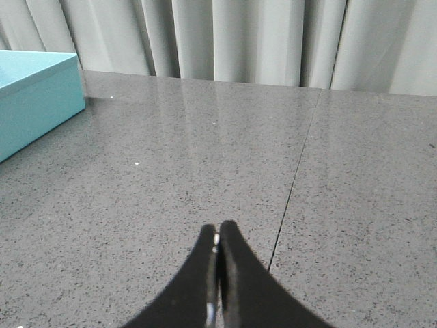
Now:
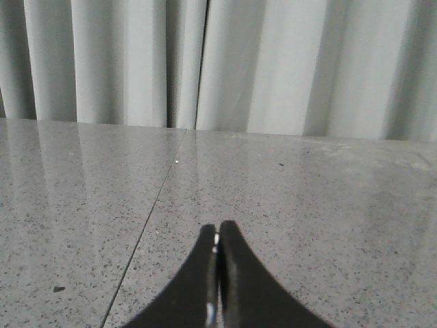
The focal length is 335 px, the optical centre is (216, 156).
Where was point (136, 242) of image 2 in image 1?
[277, 236]
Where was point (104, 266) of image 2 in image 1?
hidden
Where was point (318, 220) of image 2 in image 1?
out of view
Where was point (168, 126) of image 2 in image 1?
[301, 85]
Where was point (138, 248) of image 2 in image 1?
[279, 243]
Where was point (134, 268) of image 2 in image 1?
[277, 265]
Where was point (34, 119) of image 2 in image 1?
[179, 77]
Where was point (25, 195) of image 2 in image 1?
[183, 171]
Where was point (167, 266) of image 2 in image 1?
[306, 268]
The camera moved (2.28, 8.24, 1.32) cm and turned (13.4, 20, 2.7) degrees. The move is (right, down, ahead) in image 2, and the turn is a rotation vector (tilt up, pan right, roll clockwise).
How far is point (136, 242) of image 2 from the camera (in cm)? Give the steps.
In image 1: (277, 236)
Lens distortion: small
Corrected for the turn = (277, 236) rotated by (-13.4, -20, -2.7) degrees = (165, 325)
Parallax in y = 325 - 242 = 83 px
Pixels from centre = 325 - 156 = 169 px
Depth = (focal length * move down - pixels from centre * move ahead) / parallax = (335 * 8.24 - 169 * 1.32) / 83 = (2760.4 - 223.08) / 83 = 2537.32 / 83 = 30.6 cm
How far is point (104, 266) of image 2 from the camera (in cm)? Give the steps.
In image 1: hidden, so can't triangulate
Depth by eye: about 27.4 cm
